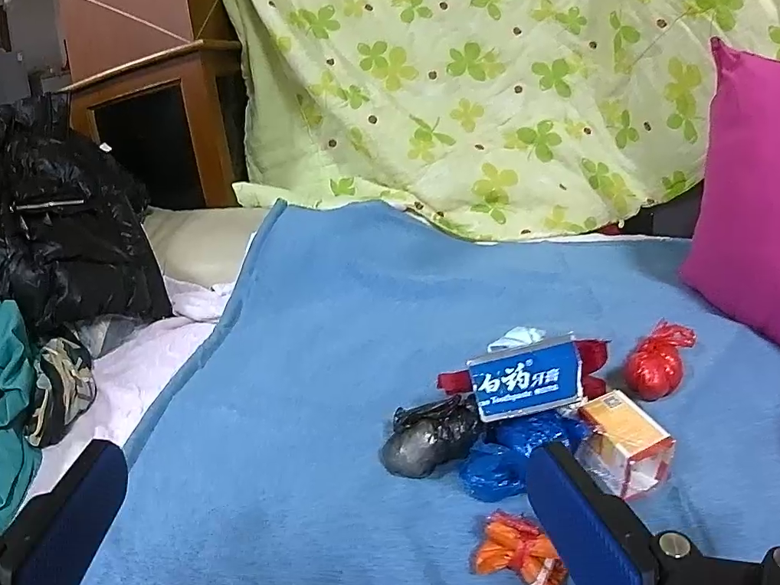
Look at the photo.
Okay, and how long is the black bag? Tell me briefly. -> Estimated 0.09 m.
Could you tell me how far apart the orange wrapper at column 520, row 554 and the blue blanket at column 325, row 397 really are? Tell me briefly. -> approx 0.27 m
depth from camera for the black bag
Answer in a sentence. -> Its depth is about 0.37 m.
